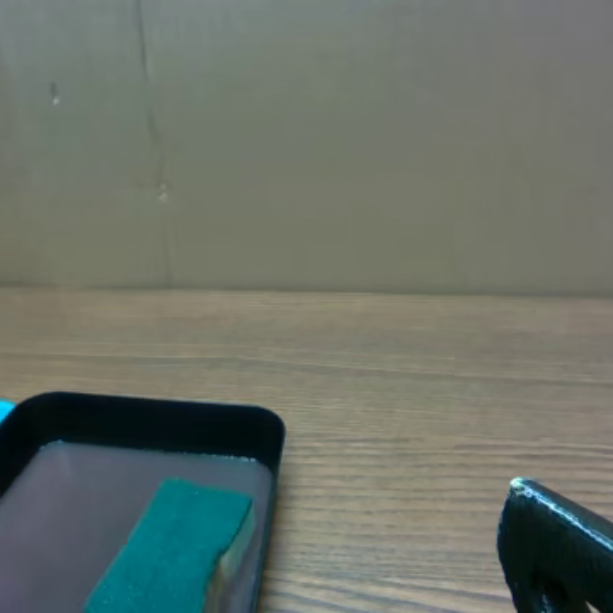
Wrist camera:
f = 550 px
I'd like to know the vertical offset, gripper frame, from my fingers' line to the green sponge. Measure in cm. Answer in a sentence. Measured in the wrist cam image, the green sponge's vertical distance from the end effector's aim line is 15.6 centimeters down.
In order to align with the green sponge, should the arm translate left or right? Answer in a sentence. To bring the tool in line with the green sponge, nudge it left.
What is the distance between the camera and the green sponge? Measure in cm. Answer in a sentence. In this image, the depth of the green sponge is roughly 26.6 centimeters.
